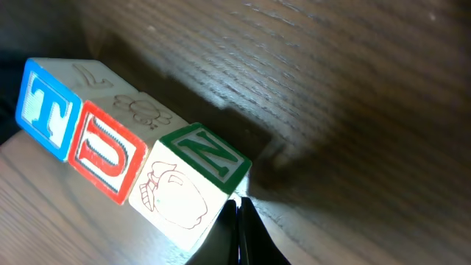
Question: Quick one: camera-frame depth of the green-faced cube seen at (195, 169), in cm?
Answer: 7.6

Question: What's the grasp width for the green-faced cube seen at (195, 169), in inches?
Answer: 1.1

